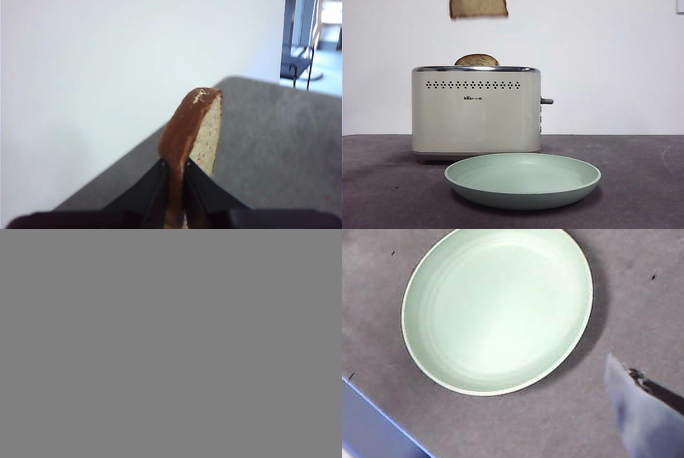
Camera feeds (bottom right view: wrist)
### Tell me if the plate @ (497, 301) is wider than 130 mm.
Yes.

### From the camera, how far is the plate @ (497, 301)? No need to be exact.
About 454 mm from the camera.

